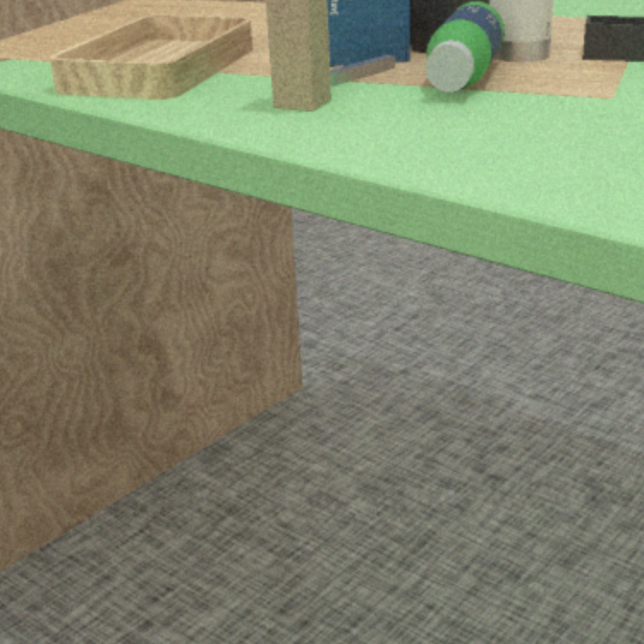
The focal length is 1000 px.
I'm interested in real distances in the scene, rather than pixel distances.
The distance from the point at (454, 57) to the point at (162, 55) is 25.4 cm.
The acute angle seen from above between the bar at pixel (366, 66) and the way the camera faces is 44°.
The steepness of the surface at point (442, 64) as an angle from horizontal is 90°.
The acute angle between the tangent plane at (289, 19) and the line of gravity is 0°.
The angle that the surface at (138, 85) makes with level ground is 90°.
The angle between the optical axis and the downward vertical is 64°.
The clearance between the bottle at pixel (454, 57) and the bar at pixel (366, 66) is 3.5 cm.
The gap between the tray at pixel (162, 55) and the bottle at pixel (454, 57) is 15.9 cm.
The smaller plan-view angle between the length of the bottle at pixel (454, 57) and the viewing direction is 17°.
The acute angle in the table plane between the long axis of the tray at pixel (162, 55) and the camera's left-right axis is 74°.
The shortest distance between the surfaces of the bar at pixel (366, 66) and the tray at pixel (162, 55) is 8.8 cm.
